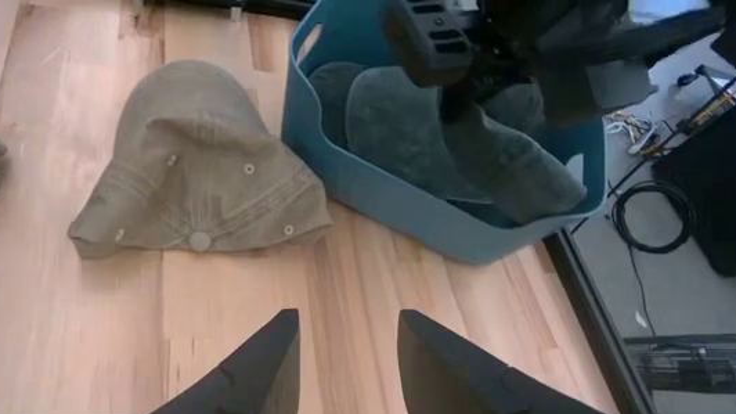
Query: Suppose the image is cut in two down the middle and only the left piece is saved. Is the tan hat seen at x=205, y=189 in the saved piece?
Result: yes
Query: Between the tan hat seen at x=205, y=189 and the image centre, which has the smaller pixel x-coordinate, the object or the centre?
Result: the object
